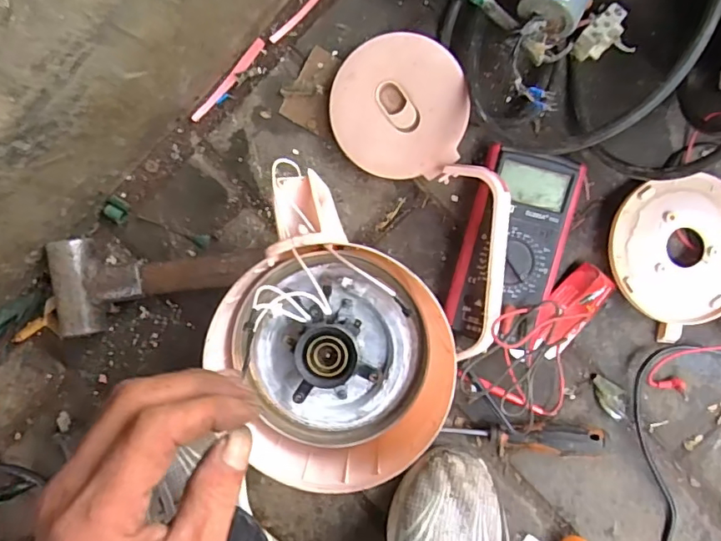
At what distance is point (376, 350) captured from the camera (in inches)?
13.14

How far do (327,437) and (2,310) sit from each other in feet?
1.287

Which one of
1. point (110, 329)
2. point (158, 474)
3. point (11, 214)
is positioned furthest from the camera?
point (110, 329)

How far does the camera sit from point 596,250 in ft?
1.643

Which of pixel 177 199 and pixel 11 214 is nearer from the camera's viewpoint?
pixel 11 214

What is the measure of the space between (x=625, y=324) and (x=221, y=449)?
1.373 ft

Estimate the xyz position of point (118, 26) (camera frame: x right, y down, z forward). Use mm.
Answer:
(-163, -164, 356)

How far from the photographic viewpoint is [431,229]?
0.511 meters

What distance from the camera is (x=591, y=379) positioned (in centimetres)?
51.2

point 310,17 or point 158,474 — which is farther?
point 310,17

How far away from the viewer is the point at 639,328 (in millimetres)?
506

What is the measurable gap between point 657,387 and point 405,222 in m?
0.296

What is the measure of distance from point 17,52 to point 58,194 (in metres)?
0.147

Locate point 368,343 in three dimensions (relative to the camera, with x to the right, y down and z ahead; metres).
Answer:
(0.005, 0.047, 0.334)

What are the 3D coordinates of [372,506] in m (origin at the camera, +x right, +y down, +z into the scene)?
(0.013, 0.237, 0.526)

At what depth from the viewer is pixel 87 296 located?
1.647 feet

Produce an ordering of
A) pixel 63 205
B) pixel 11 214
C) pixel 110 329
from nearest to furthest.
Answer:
pixel 11 214
pixel 63 205
pixel 110 329

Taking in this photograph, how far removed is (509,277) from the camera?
0.477 m

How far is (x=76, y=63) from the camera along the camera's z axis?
0.356 m

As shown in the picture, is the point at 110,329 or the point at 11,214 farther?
the point at 110,329

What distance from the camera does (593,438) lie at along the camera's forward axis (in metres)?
0.487

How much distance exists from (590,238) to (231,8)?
387 mm

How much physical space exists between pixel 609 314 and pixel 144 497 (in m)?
0.447
